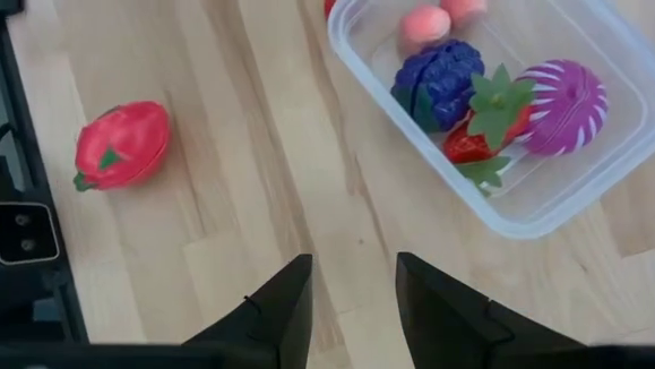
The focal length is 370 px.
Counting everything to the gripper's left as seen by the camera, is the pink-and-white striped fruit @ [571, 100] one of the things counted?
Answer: no
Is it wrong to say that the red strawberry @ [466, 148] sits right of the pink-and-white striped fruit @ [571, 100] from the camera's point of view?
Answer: yes
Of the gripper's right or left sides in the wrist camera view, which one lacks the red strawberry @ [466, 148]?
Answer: left
